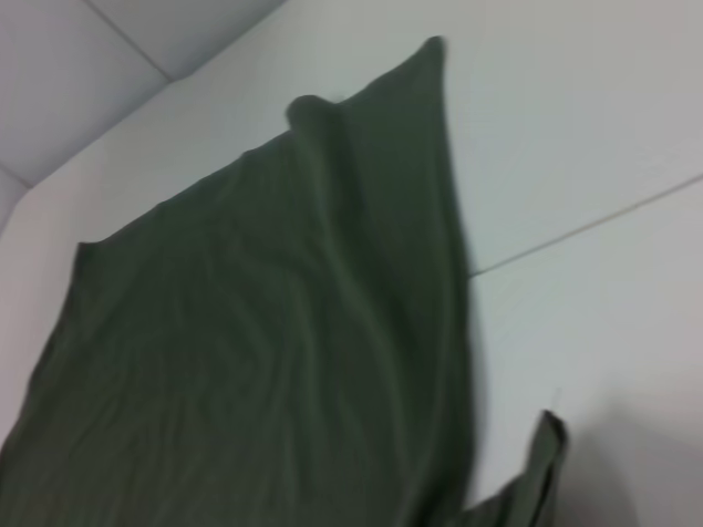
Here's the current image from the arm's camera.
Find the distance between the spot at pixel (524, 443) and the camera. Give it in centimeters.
31.4 cm

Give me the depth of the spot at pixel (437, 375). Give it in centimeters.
36.3 cm

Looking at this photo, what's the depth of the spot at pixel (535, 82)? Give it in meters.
0.464 m

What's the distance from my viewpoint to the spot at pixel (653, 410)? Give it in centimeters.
28.8 cm

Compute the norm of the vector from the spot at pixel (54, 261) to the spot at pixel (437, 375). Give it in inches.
26.7 in

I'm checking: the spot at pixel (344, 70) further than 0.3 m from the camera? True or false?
true

